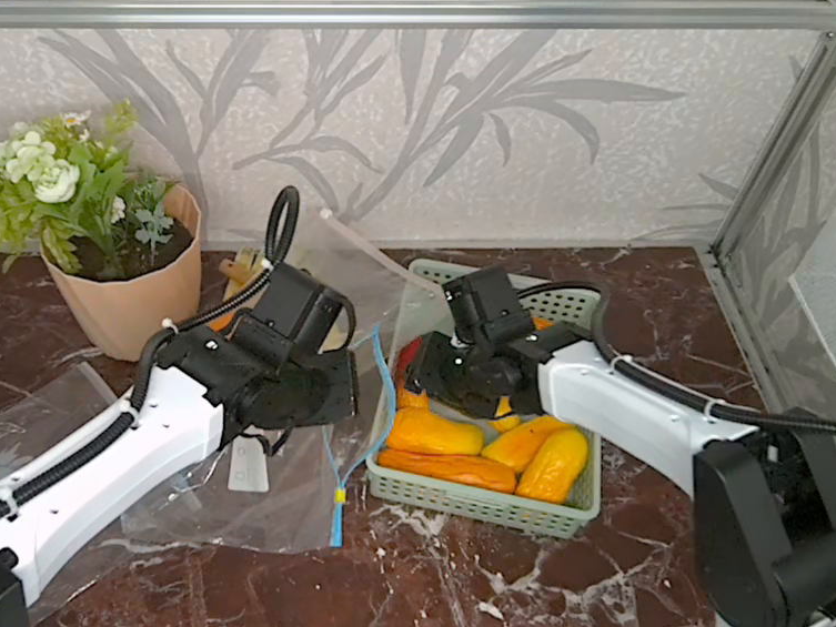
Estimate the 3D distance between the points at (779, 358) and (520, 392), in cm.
65.8
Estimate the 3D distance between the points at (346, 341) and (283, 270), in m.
0.092
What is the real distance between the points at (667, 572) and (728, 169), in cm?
59.4
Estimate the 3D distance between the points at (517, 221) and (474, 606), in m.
0.600
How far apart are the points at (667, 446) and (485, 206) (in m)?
0.703
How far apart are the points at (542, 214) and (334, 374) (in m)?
0.631
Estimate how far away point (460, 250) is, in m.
1.235
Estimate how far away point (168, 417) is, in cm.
54.5
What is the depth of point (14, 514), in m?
0.471
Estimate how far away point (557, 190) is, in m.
1.202
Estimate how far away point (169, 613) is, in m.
0.885
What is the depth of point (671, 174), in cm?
118.7
